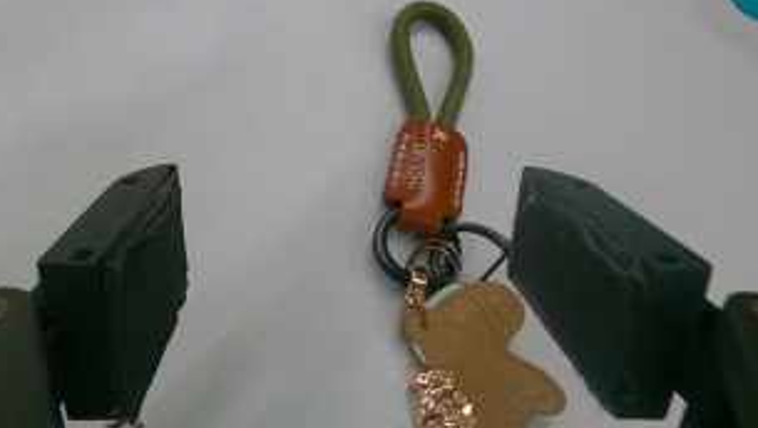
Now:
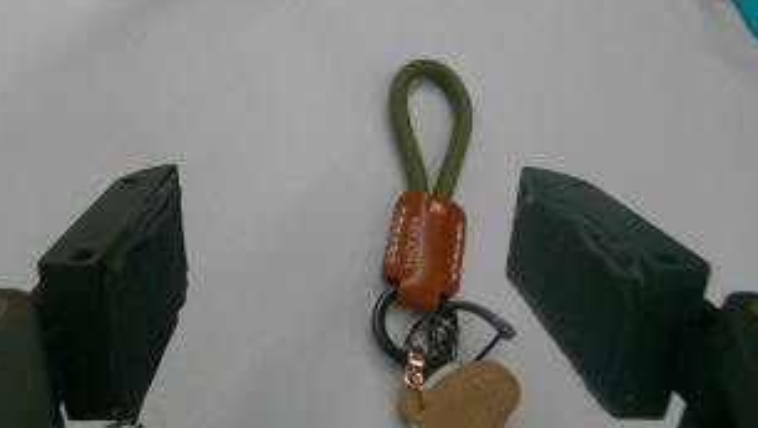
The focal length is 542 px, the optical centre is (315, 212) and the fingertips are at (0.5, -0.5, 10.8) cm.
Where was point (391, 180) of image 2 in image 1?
[392, 113]
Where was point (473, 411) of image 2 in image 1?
[476, 331]
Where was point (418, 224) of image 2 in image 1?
[421, 149]
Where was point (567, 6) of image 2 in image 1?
out of view
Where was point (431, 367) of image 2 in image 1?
[433, 287]
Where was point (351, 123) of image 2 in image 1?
[352, 56]
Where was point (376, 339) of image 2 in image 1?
[377, 260]
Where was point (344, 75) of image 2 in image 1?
[345, 13]
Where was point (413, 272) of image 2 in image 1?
[416, 195]
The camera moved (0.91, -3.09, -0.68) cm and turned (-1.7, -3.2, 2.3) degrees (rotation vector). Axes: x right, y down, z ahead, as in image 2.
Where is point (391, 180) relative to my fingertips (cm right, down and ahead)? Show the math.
Match in image 1: (392, 113)
Lens distortion: small
Without the rotation = (392, 113) rotated by (1.7, 3.2, -2.3) degrees = (419, 92)
Parallax in y = 92 - 180 = -88 px
Pixels from centre = 92 - 212 = -120 px
Depth = (focal length · move down - pixels from centre · move ahead) / parallax = (542 · (-3.09) - (-120) · (-0.68)) / (-88) = (-1674.78 - 81.6) / (-88) = -1756.38 / (-88) = 20.0 cm
Right of the camera = (x - centre x) · depth / focal length = (391 - 315) · 20.0 / 542 = 2.8 cm
Down from the camera = (y - centre y) · depth / focal length = (180 - 212) · 20.0 / 542 = -1.2 cm
Offset = (right, down, depth) - fingertips = (2.8, -1.2, 20.0) - (0.5, -0.5, 10.8) = (2.3, -0.7, 9.2) cm
Would the fingertips close on that exact spot? no
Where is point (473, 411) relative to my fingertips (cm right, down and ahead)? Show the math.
Match in image 1: (476, 331)
Lens distortion: small
Without the rotation = (476, 331) rotated by (1.7, 3.2, -2.3) degrees = (513, 309)
Parallax in y = 309 - 411 = -102 px
Pixels from centre = 309 - 212 = 97 px
Depth = (focal length · move down - pixels from centre · move ahead) / parallax = (542 · (-3.09) - 97 · (-0.68)) / (-102) = (-1674.78 - (-65.96)) / (-102) = -1608.82 / (-102) = 15.8 cm
Right of the camera = (x - centre x) · depth / focal length = (473 - 315) · 15.8 / 542 = 4.6 cm
Down from the camera = (y - centre y) · depth / focal length = (411 - 212) · 15.8 / 542 = 5.8 cm
Offset = (right, down, depth) - fingertips = (4.6, 5.8, 15.8) - (0.5, -0.5, 10.8) = (4.1, 6.3, 5.0) cm
Would the fingertips close on that exact spot? no
